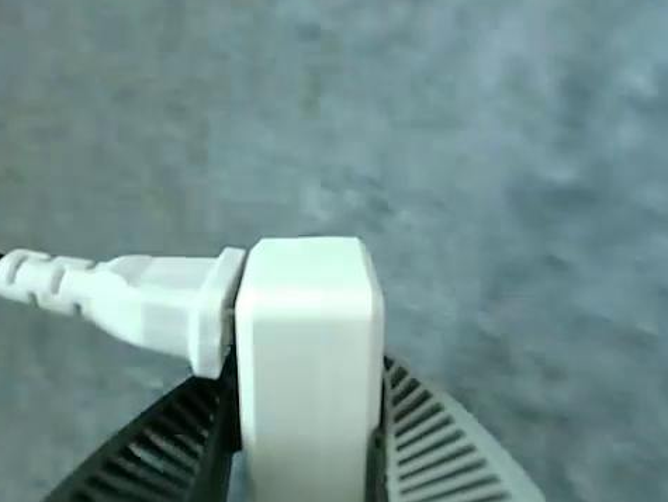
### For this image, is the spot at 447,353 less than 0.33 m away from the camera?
Yes

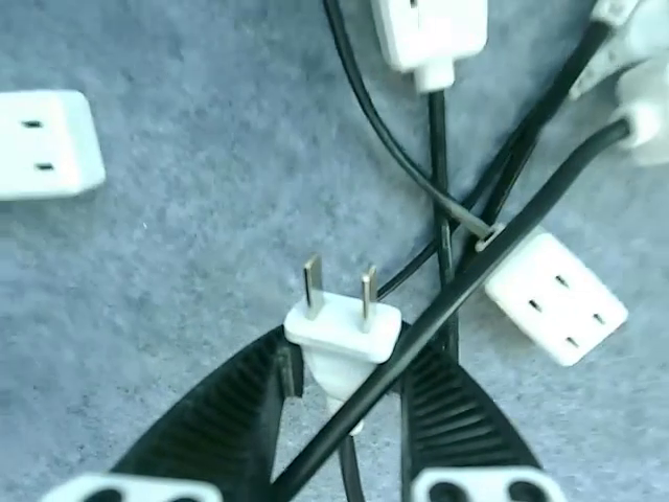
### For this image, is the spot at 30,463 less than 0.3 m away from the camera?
Yes

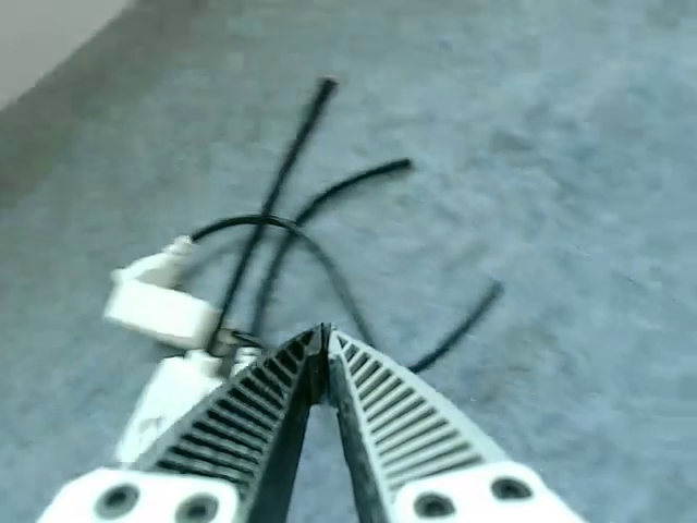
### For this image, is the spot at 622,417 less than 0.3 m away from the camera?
Yes

